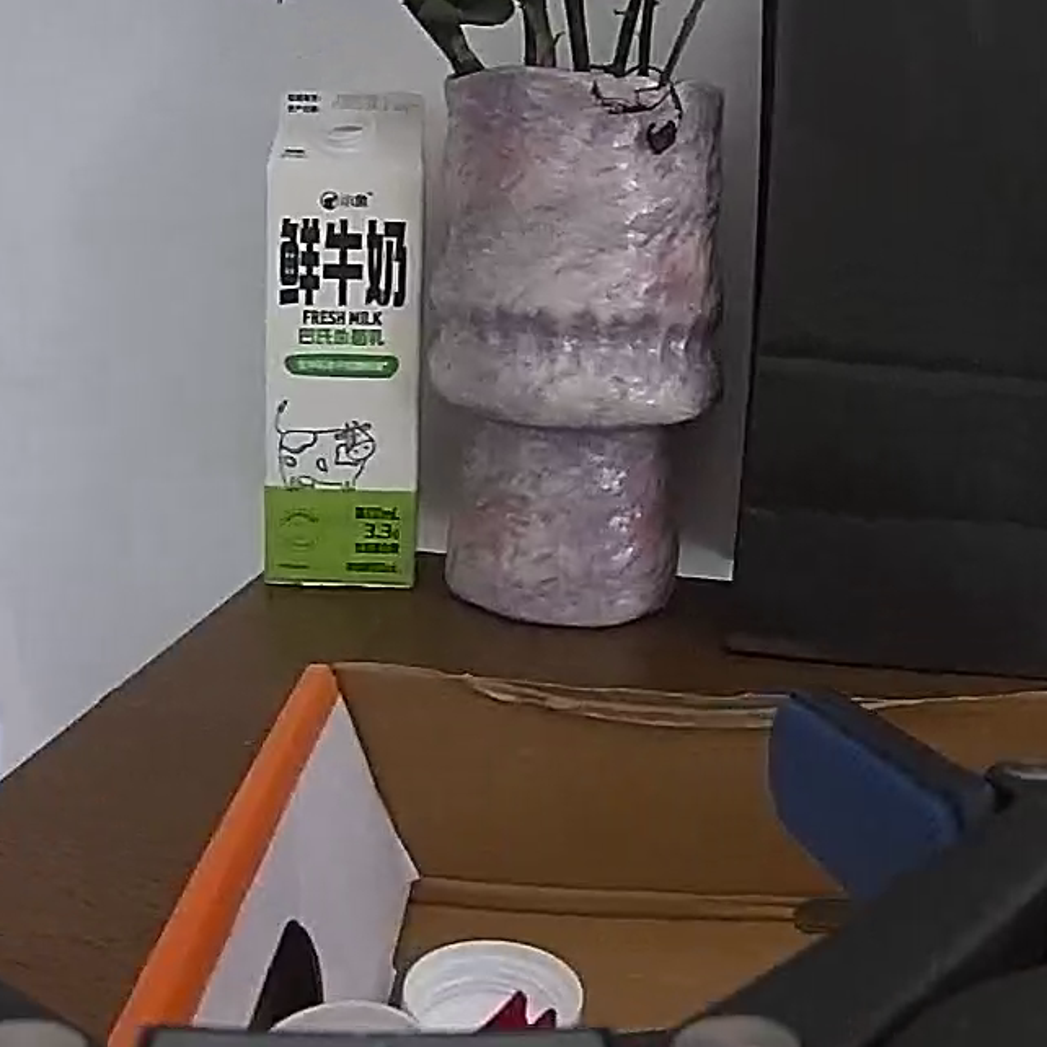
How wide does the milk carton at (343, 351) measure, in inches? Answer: 2.8 inches.
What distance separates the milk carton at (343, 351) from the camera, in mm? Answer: 558 millimeters.
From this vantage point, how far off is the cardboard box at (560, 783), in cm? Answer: 30.9 centimeters.
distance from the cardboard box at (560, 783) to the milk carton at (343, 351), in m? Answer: 0.285 meters.
